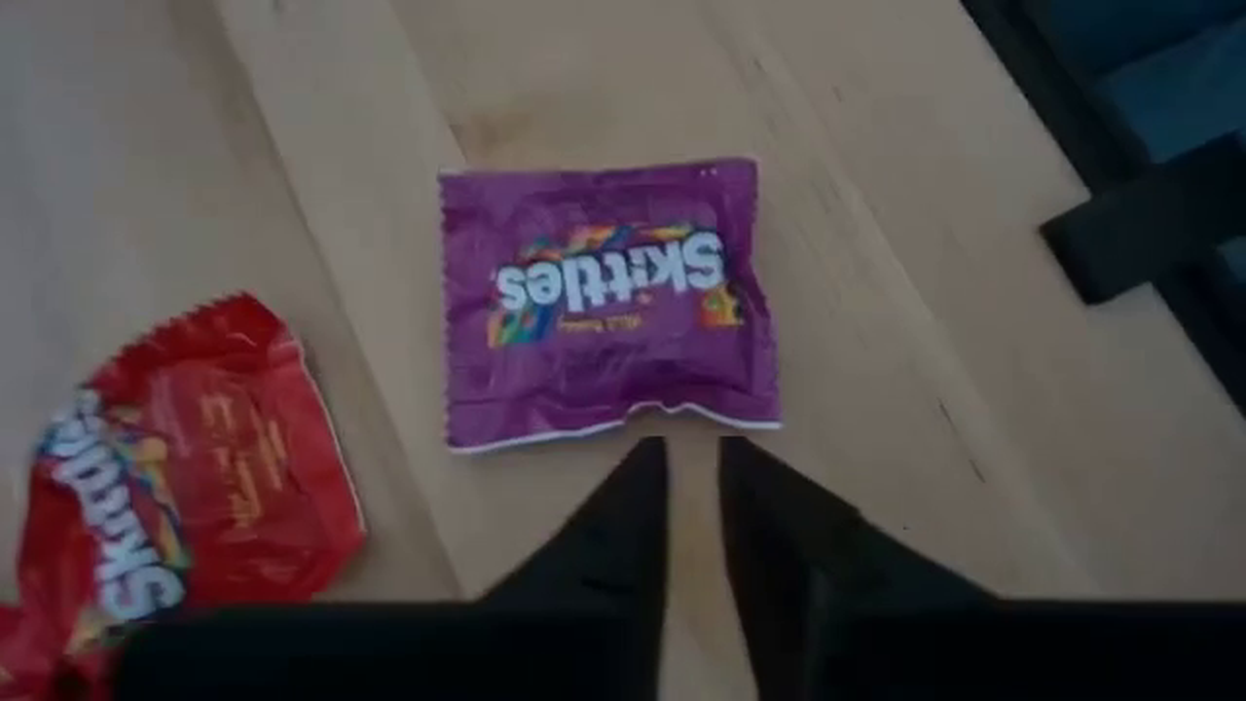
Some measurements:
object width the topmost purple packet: 3.1 inches.
